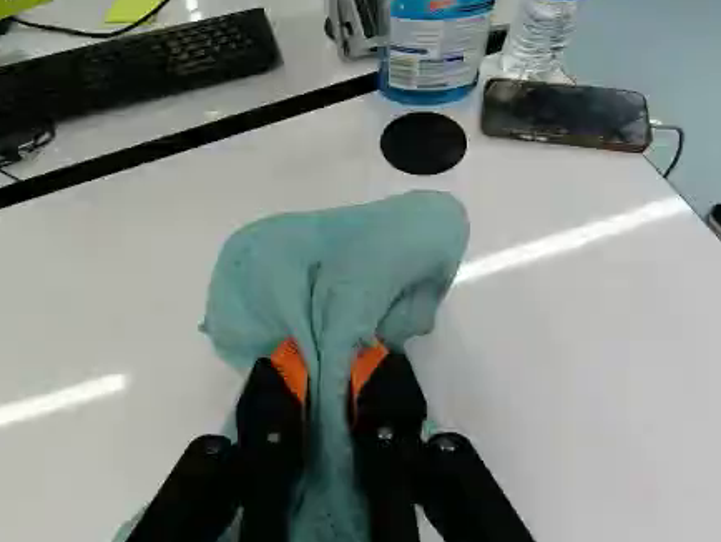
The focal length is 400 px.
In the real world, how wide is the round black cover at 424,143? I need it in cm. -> 8.9 centimetres
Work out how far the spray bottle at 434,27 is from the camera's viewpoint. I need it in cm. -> 36.7 centimetres
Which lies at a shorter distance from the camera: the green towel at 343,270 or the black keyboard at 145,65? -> the green towel
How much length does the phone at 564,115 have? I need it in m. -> 0.169 metres
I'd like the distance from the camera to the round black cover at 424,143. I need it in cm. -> 42.3 centimetres
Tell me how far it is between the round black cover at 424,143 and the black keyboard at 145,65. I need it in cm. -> 34.8 centimetres
